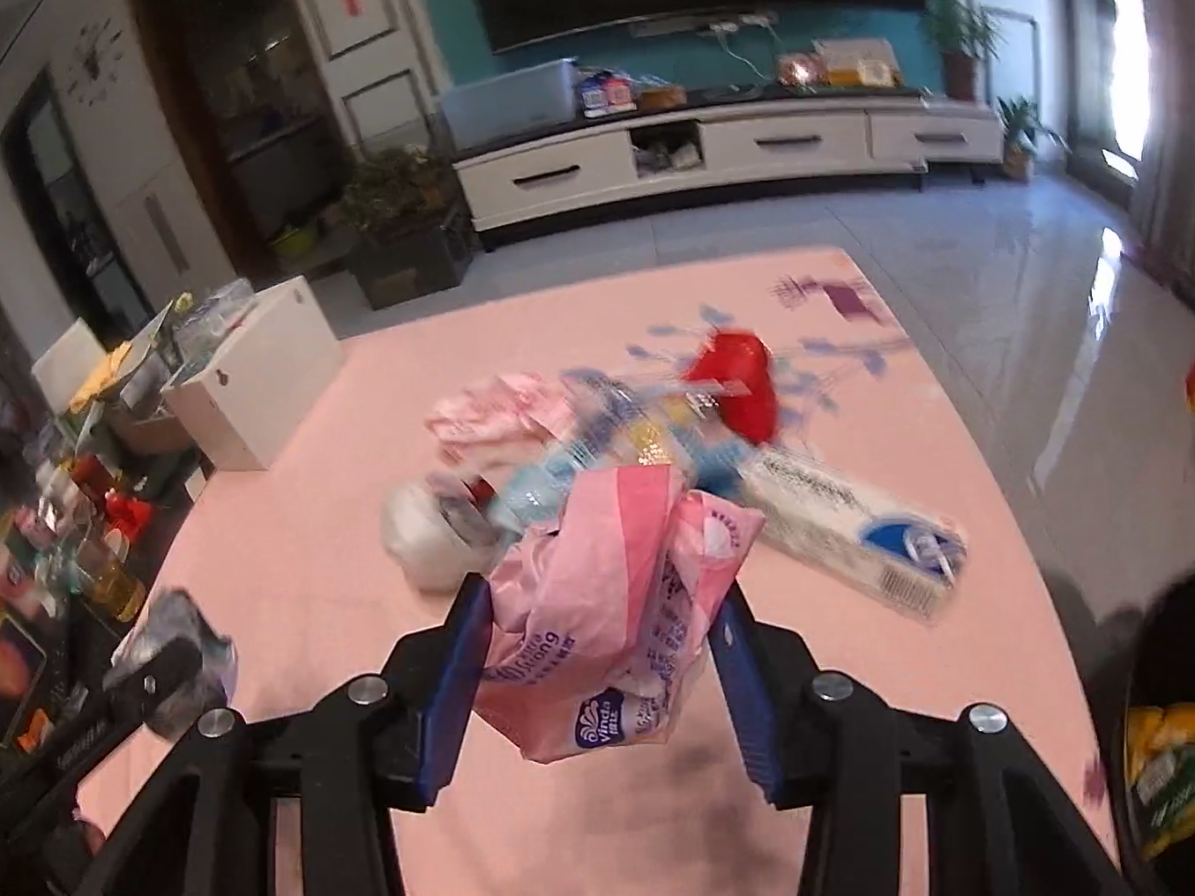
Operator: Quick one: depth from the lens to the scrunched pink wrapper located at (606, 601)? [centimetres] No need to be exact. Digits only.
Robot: 10
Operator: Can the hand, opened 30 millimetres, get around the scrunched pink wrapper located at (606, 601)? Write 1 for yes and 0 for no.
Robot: 0
